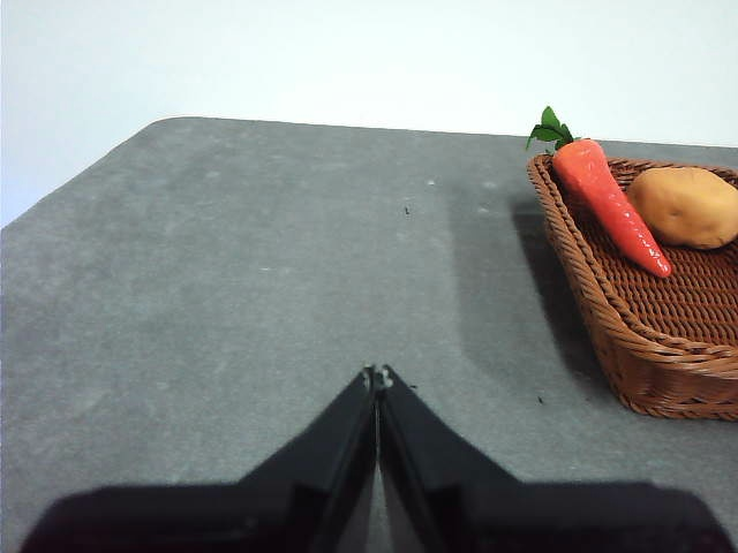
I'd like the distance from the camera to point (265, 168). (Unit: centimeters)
Somewhere near 58.6 centimeters.

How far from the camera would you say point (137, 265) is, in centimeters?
Roughly 40.0 centimeters from the viewpoint.

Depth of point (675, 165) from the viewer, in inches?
About 18.2 inches.

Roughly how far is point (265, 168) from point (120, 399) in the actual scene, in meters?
0.356 meters or so.

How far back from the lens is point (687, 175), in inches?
Close to 16.8 inches.

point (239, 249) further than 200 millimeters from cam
Yes

